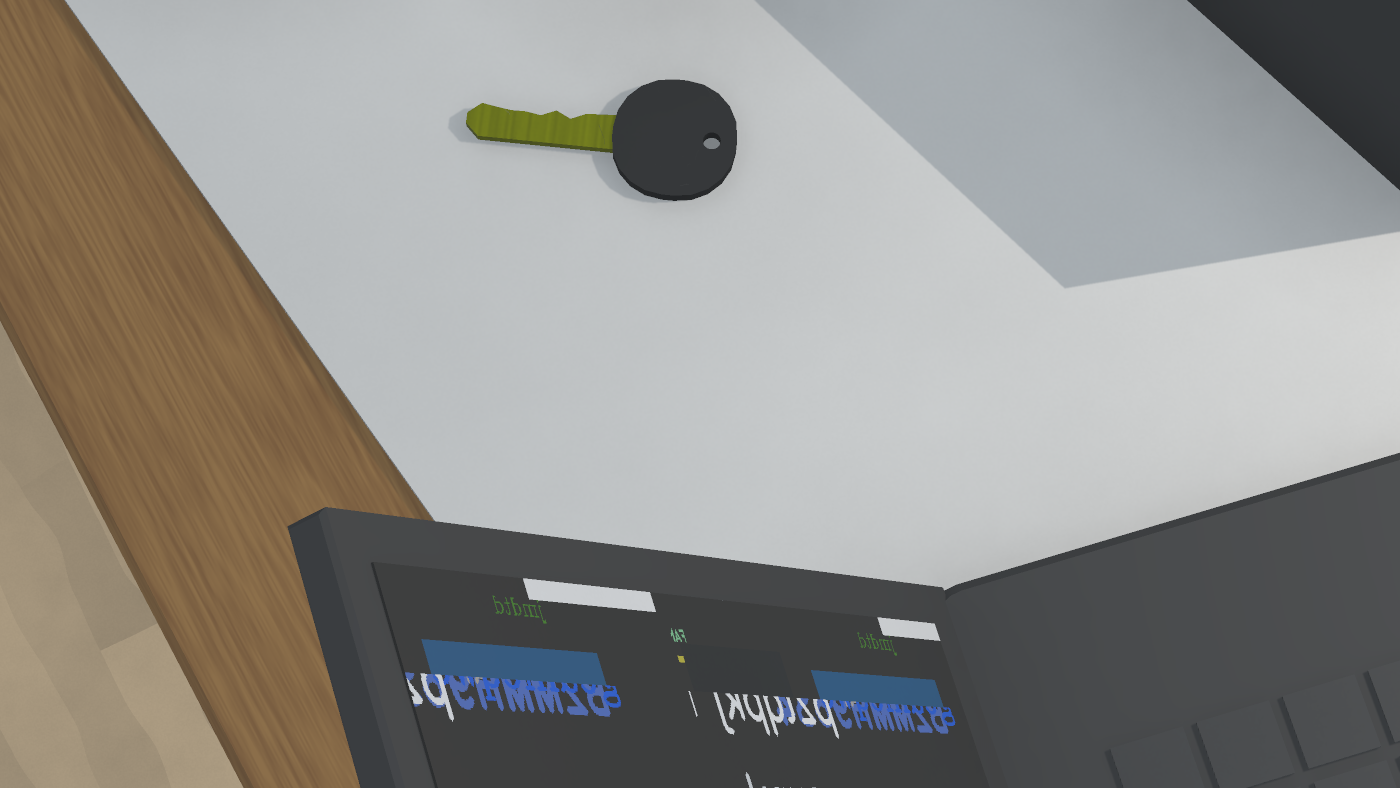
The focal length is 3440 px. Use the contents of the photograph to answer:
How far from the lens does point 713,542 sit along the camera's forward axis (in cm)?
74.0

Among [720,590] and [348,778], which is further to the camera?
[348,778]

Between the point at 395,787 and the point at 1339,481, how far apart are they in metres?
0.277

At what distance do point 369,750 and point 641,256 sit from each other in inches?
9.69

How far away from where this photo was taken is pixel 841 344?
754mm

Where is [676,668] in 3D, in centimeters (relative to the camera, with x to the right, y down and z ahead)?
(-0.4, 4.9, 61.5)

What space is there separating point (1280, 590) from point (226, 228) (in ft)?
0.799

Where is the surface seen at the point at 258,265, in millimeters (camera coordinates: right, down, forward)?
(-97, -28, 759)

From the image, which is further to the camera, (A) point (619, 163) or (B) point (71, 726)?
(B) point (71, 726)

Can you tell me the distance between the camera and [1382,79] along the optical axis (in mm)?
733

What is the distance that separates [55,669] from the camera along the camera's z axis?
1.378 m

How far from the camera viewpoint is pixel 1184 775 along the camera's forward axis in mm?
711

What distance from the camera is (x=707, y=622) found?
2.071ft

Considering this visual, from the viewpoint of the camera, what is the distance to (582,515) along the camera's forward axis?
2.433ft

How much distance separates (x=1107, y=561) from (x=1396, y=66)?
0.121 meters

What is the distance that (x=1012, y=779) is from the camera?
28.03 inches

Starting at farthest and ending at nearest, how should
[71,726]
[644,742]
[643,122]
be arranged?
[71,726] > [643,122] > [644,742]
